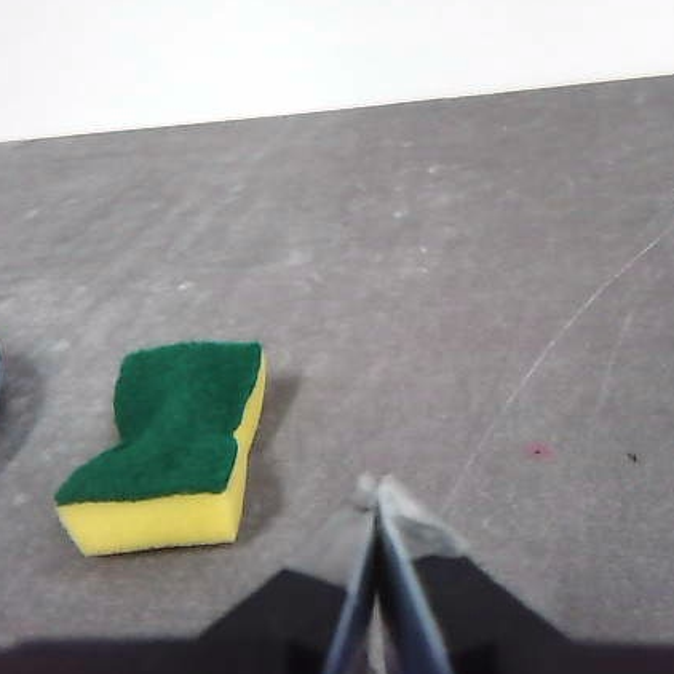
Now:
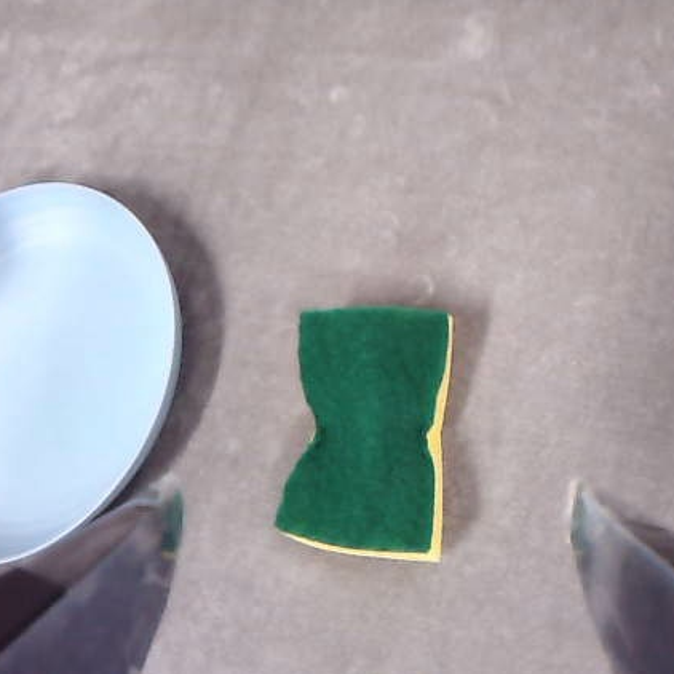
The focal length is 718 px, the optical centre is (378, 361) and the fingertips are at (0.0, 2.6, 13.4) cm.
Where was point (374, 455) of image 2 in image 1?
[178, 424]
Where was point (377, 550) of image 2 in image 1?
[168, 494]
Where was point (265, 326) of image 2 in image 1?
[83, 412]
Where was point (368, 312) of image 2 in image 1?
[188, 345]
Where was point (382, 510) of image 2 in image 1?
[179, 457]
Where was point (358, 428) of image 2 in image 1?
[165, 418]
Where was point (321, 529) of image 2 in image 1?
[110, 484]
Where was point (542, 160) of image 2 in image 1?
[343, 303]
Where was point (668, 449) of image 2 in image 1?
[453, 442]
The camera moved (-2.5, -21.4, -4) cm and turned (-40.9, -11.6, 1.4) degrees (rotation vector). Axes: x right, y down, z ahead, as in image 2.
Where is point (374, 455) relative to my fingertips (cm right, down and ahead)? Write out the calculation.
In image 1: (178, 424)
Lens distortion: small
Corrected for the turn = (178, 424) rotated by (40.9, 11.6, -1.4) degrees = (303, -146)
Disparity in y = -146 - 455 = -601 px
Pixels from centre = -146 - 361 = -507 px
Depth = (focal length * move down - pixels from centre * move ahead) / disparity = (718 * (-21.4) - (-507) * (-4)) / (-601) = (-15365.2 - 2028) / (-601) = -17393.2 / (-601) = 28.9 cm
Right of the camera = (x - centre x) * depth / focal length = (374 - 378) * 28.9 / 718 = -0.2 cm
Down from the camera = (y - centre y) * depth / focal length = (455 - 361) * 28.9 / 718 = 3.8 cm
From the fingertips = (right, down, depth) - fingertips = (-0.2, 3.8, 28.9) - (0.0, 2.6, 13.4) = (-0.2, 1.2, 15.5) cm
Between the fingers? no
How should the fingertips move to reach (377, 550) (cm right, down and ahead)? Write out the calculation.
In image 1: (168, 494)
Lens distortion: small
Corrected for the turn = (168, 494) rotated by (40.9, 11.6, -1.4) degrees = (304, -52)
Disparity in y = -52 - 550 = -602 px
Pixels from centre = -52 - 361 = -413 px
Depth = (focal length * move down - pixels from centre * move ahead) / disparity = (718 * (-21.4) - (-413) * (-4)) / (-602) = (-15365.2 - 1652) / (-602) = -17017.2 / (-602) = 28.3 cm
Right of the camera = (x - centre x) * depth / focal length = (377 - 378) * 28.3 / 718 = 0.0 cm
Down from the camera = (y - centre y) * depth / focal length = (550 - 361) * 28.3 / 718 = 7.4 cm
From the fingertips = (right, down, depth) - fingertips = (0.0, 7.4, 28.3) - (0.0, 2.6, 13.4) = (0.0, 4.8, 14.9) cm
Between the fingers? no
